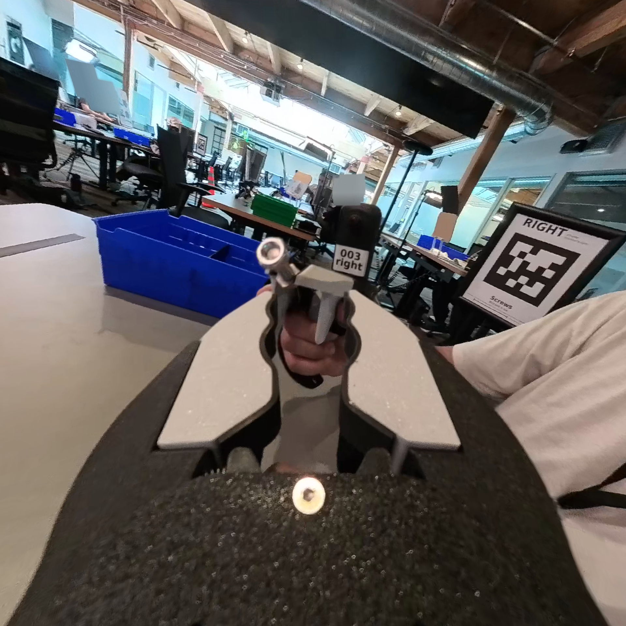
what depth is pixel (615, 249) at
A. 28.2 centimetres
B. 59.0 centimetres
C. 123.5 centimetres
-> B. 59.0 centimetres
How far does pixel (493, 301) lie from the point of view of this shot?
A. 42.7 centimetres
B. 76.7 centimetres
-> B. 76.7 centimetres
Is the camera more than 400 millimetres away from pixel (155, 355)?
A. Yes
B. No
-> B. No
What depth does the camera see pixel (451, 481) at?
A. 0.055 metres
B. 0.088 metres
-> A. 0.055 metres
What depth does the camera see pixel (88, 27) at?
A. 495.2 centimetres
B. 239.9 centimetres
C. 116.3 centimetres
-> A. 495.2 centimetres
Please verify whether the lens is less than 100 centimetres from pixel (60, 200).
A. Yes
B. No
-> B. No
